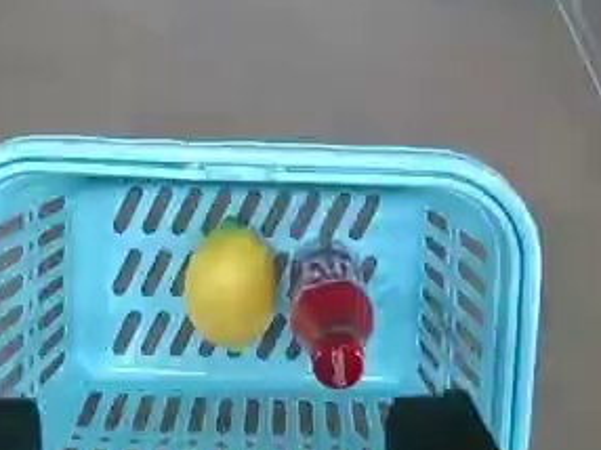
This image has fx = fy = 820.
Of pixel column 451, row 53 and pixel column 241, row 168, pixel column 451, row 53 is lower.
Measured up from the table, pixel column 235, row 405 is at 3.5 cm.
